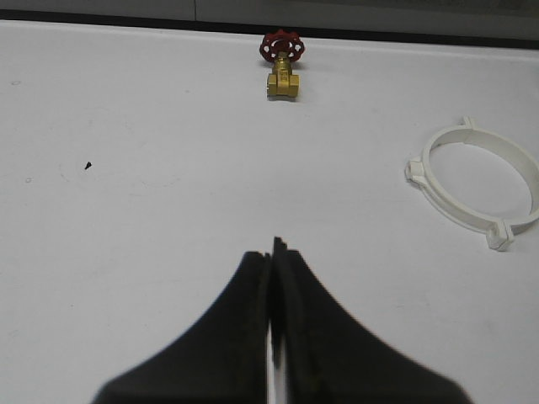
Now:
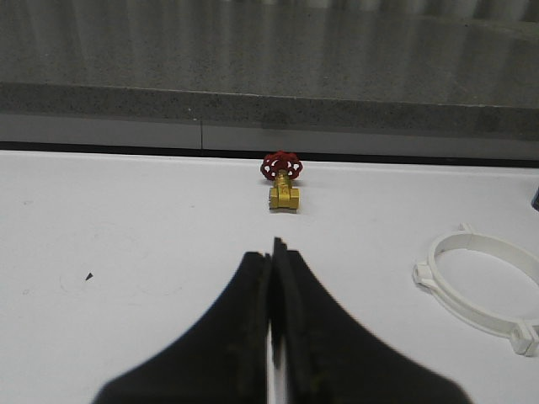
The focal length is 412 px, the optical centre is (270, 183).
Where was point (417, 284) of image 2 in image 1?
[408, 179]
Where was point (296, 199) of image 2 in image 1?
[295, 86]
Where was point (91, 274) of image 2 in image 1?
[90, 163]
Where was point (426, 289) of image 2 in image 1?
[416, 185]
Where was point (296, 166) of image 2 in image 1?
[297, 47]
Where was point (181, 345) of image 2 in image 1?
on the gripper
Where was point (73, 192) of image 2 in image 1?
[62, 71]
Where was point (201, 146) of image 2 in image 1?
[195, 17]
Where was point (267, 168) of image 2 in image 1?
[266, 49]
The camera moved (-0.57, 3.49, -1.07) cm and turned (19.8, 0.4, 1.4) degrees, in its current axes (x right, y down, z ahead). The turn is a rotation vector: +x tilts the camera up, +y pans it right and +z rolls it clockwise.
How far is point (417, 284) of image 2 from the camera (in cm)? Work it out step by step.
In image 1: (408, 179)
Lens distortion: small
With the camera's turn undone = (408, 179) rotated by (-19.8, -0.4, -1.4) degrees = (414, 323)
Shift in y = 323 - 284 = 39 px
Pixels from centre = 323 - 183 = 140 px
Depth = (focal length · move down - pixels from centre · move ahead) / shift = (412 · 3.49 - 140 · (-1.07)) / 39 = (1437.88 - (-149.8)) / 39 = 1587.68 / 39 = 40.7 cm
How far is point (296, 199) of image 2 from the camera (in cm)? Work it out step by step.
In image 1: (295, 86)
Lens distortion: small
With the camera's turn undone = (295, 86) rotated by (-19.8, -0.4, -1.4) degrees = (291, 230)
Shift in y = 230 - 199 = 31 px
Pixels from centre = 230 - 183 = 47 px
Depth = (focal length · move down - pixels from centre · move ahead) / shift = (412 · 3.49 - 47 · (-1.07)) / 31 = (1437.88 - (-50.29)) / 31 = 1488.17 / 31 = 48.0 cm
